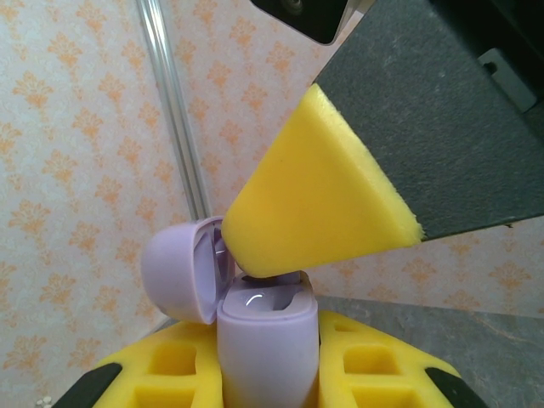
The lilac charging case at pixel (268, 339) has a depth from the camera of 6 centimeters.
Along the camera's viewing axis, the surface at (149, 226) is 70 centimeters out.
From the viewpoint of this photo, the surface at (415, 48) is 6 centimeters away.
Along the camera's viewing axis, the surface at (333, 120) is 6 centimeters out.
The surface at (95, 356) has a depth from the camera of 59 centimeters.
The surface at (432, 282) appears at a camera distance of 62 centimeters.
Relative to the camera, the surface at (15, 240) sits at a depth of 48 centimeters.
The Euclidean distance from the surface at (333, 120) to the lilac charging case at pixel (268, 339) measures 4 centimeters.
